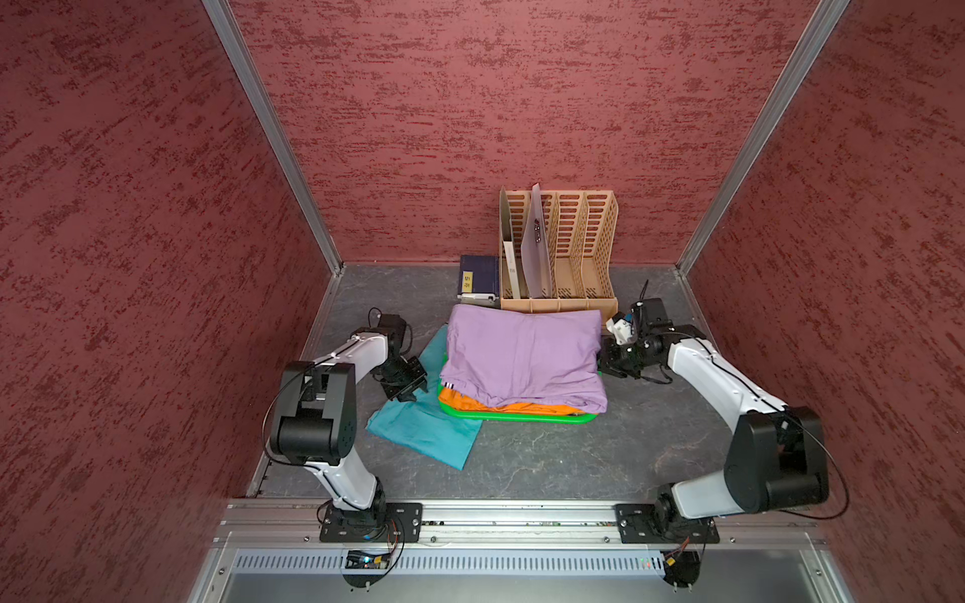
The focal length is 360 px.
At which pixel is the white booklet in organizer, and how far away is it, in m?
(511, 268), 0.924 m
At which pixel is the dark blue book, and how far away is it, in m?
(478, 273), 1.201 m
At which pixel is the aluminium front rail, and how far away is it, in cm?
(771, 551), 77.5 cm
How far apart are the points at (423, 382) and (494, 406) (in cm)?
17.6
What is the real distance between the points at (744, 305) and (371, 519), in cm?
102.5
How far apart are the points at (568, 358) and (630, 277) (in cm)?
49.4
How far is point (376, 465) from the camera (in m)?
0.836
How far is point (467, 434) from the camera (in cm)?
84.8
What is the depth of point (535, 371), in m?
0.859
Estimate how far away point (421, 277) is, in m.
1.204
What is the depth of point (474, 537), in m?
0.748
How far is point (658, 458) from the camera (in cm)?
84.6
